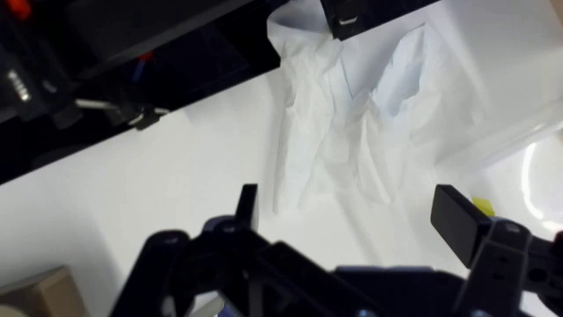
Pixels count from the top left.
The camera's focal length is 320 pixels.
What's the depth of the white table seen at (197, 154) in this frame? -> 14.2 inches
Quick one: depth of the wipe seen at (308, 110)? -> 13.8 inches
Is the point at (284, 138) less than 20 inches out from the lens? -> yes
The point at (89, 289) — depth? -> 14.8 inches
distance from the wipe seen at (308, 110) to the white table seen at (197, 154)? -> 5.2 inches
